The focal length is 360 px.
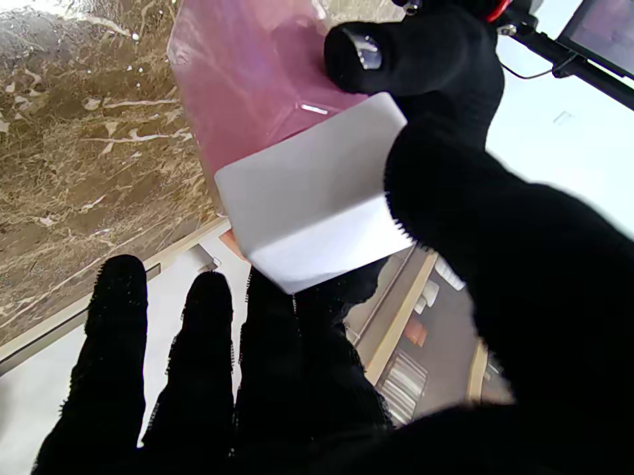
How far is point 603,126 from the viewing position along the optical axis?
143.2 cm

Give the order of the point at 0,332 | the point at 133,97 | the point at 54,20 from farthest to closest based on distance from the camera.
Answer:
1. the point at 0,332
2. the point at 133,97
3. the point at 54,20

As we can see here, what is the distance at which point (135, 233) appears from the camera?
476mm

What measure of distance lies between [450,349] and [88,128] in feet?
2.866

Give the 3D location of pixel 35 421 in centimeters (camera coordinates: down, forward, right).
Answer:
(25.2, 44.8, -38.3)

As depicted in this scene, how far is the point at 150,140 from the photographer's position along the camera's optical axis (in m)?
0.372

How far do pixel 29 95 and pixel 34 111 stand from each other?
1.5 cm

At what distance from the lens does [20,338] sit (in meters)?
0.431

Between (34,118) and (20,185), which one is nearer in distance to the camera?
(34,118)

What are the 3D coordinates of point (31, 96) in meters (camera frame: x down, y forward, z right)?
(-0.101, 0.234, -0.204)

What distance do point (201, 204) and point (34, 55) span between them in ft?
1.216

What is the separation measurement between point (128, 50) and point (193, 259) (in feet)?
1.690

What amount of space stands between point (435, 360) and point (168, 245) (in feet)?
2.094

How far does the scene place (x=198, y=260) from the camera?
29.22 inches

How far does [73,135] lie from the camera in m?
0.286

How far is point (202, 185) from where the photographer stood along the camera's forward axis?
54.1cm

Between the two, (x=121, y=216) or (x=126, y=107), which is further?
(x=121, y=216)

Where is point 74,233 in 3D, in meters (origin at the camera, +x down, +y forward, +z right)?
(-0.004, 0.373, -0.269)

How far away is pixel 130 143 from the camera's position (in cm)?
34.9

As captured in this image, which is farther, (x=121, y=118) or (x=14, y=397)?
(x=14, y=397)

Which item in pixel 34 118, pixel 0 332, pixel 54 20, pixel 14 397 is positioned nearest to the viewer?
pixel 54 20

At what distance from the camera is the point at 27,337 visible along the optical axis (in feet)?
1.455

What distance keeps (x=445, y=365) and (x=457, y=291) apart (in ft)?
0.919
